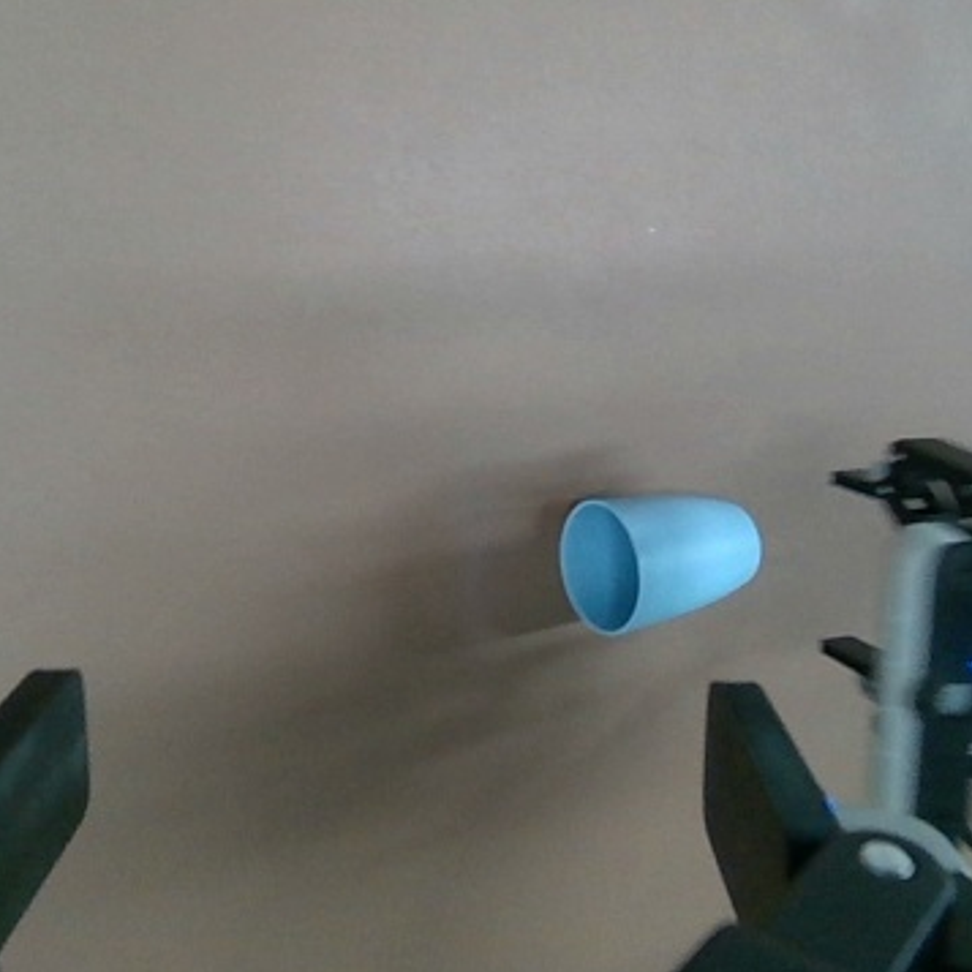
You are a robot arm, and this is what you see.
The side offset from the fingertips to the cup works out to 12 cm right.
